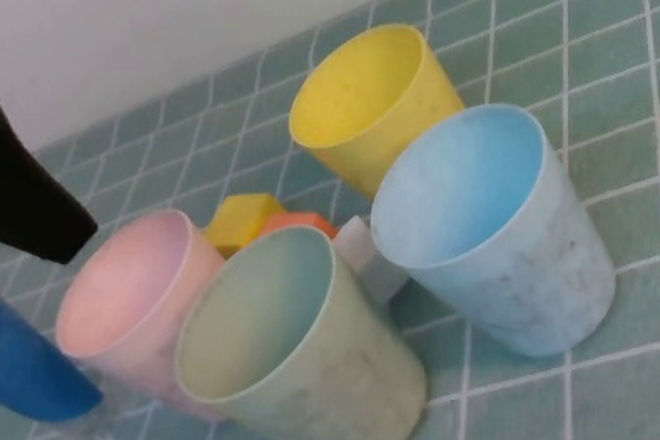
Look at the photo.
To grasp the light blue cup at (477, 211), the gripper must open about 70 millimeters.
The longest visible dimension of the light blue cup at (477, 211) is 105 millimeters.
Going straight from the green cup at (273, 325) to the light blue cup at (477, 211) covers 103 millimeters.
